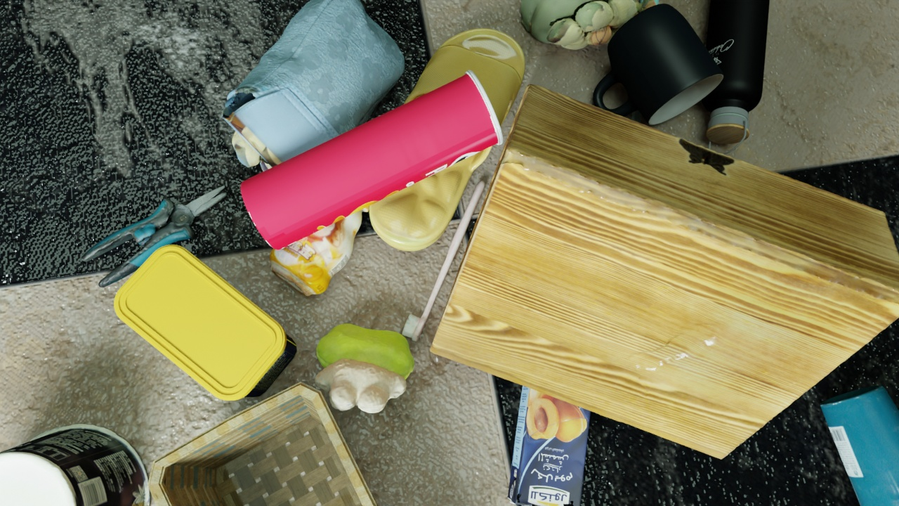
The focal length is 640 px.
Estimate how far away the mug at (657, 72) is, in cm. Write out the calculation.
Edges: (593, 104), (696, 33)
Real span across the view ≈ 13.1 cm
Span in pixels = sqrt((696 - 593)^2 + (104 - 33)^2) = 125 px
Depth = focal length * real span / span in pixels = 640 * 13.1 / 125 = 67.1 cm
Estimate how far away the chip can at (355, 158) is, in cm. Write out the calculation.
Edges: (251, 219), (491, 102)
Real span across the view ≈ 23.3 cm
Span in pixels = sqrt((491 - 251)^2 + (219 - 102)^2) = 267 px
Depth = focal length * real span / span in pixels = 640 * 23.3 / 267 = 55.9 cm
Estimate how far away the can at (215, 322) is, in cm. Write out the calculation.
Edges: (137, 270), (273, 381)
Real span across the view ≈ 15.5 cm
Span in pixels = sqrt((273 - 137)^2 + (381 - 270)^2) = 176 px
Depth = focal length * real span / span in pixels = 640 * 15.5 / 176 = 56.4 cm
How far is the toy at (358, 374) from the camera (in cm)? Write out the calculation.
Edges: (317, 358), (413, 358)
Real span across the view ≈ 8.7 cm
Span in pixels = 413 - 317 = 96 px
Depth = focal length * real span / span in pixels = 640 * 8.7 / 96 = 58.0 cm
